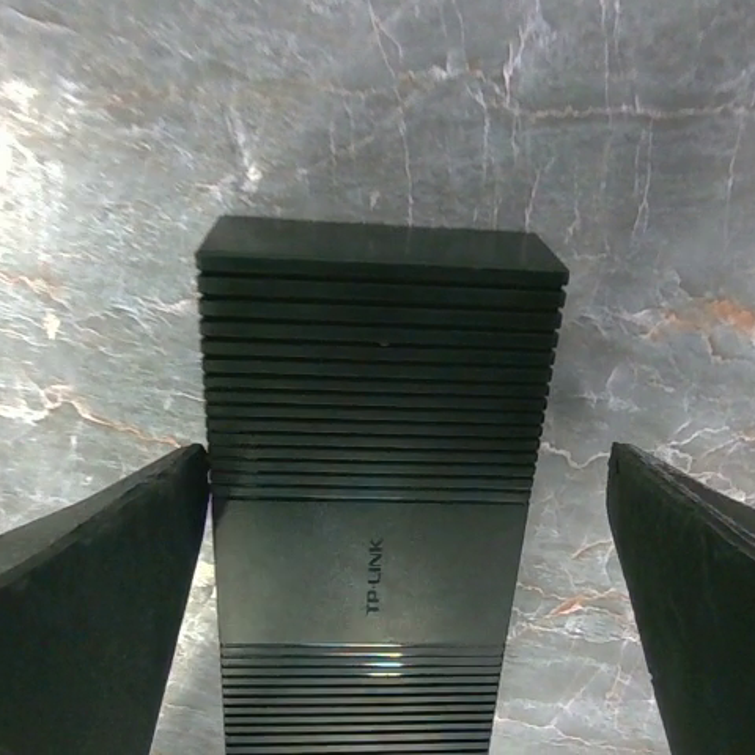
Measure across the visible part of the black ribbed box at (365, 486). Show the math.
True size ~ 6.4 cm
Edge pixels: (213, 486), (530, 486)
Size in the image = 530 - 213 = 317 px
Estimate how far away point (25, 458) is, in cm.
15.7
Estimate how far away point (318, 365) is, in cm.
12.5
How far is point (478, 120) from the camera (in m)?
0.135
